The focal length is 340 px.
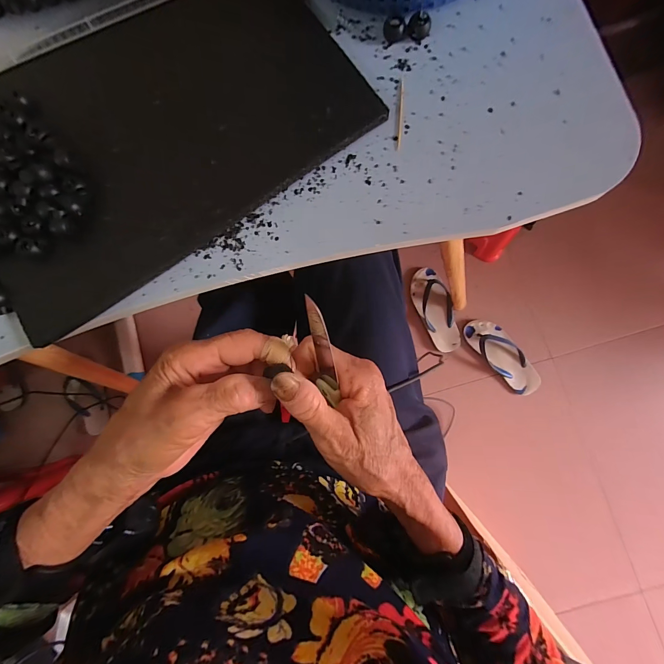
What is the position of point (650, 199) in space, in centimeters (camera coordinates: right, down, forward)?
(103.9, -43.1, 109.6)

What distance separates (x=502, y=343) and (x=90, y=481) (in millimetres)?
934

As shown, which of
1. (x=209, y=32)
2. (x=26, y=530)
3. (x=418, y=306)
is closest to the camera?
(x=26, y=530)

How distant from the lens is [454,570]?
0.733ft

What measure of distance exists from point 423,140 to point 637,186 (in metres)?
1.294

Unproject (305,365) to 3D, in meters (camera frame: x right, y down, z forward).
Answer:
(-0.018, 0.022, 0.221)

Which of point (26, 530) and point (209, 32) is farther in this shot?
point (209, 32)

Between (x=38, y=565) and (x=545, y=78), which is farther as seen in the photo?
(x=545, y=78)

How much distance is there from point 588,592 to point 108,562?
1154 mm

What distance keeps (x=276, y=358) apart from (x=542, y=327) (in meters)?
0.968

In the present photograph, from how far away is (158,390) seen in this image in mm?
194

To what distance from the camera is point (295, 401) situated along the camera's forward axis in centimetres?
19.1

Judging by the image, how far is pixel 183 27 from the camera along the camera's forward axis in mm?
290

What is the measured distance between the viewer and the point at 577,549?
90.7cm

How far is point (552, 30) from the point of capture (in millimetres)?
260

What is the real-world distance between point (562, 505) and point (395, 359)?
2.936ft

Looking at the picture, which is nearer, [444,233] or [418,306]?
[444,233]

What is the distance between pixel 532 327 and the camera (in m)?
0.961

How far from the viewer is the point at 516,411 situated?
0.943 meters

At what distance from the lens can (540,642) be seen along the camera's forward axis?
237mm

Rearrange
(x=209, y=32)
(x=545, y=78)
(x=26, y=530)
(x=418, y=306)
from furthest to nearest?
1. (x=418, y=306)
2. (x=209, y=32)
3. (x=545, y=78)
4. (x=26, y=530)

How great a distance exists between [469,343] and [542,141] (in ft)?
2.379

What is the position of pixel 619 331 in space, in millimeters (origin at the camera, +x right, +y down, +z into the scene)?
(765, -2, 892)
